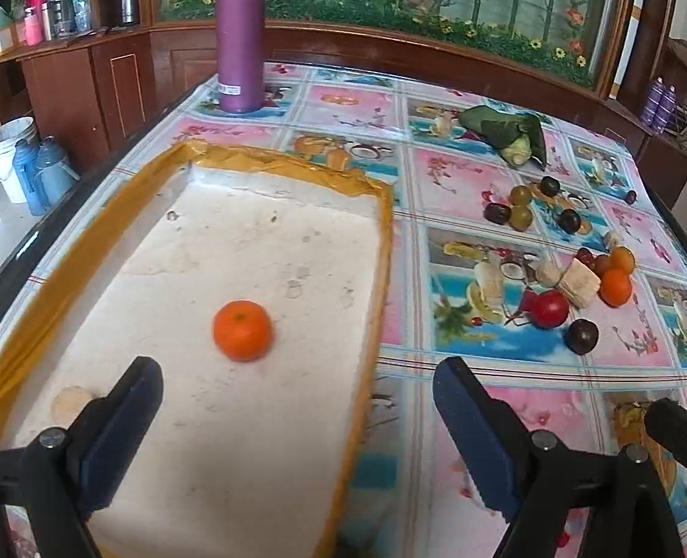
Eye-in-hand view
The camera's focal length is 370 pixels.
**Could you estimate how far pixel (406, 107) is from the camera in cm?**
The camera is 49.9 centimetres from pixel (406, 107).

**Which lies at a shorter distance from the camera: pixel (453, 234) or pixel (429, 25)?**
Pixel (453, 234).

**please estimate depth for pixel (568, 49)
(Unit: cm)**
Maybe 103.5 centimetres.

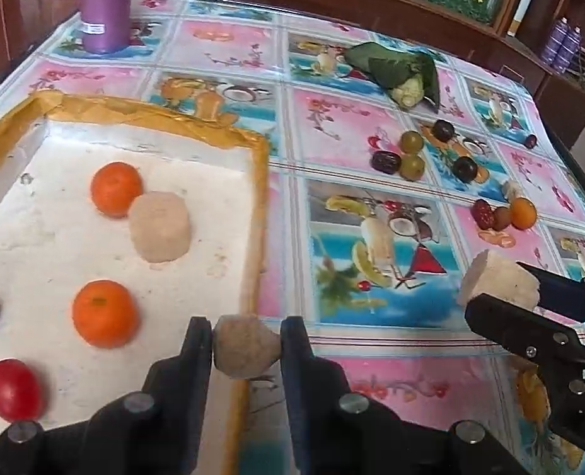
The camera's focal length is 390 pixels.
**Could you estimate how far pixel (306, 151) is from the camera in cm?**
The camera is 33.2 centimetres from pixel (306, 151).

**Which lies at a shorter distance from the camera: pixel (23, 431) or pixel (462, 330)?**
Pixel (23, 431).

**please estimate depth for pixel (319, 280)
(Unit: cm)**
Maybe 24.9 centimetres.

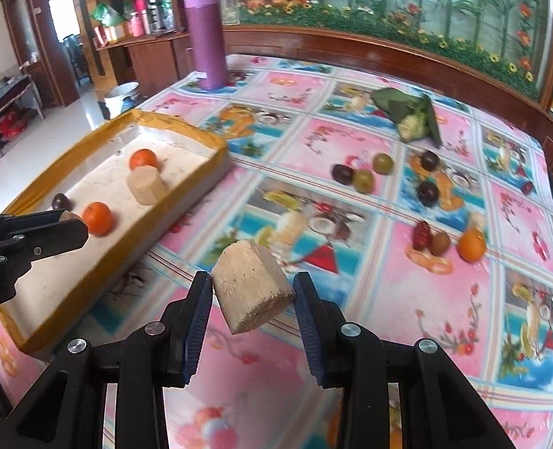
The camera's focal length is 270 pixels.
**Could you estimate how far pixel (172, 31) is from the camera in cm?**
The camera is 116.9 centimetres from pixel (172, 31).

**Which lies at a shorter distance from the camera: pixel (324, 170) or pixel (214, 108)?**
Pixel (324, 170).

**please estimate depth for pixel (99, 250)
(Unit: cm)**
Maybe 21.9 centimetres.

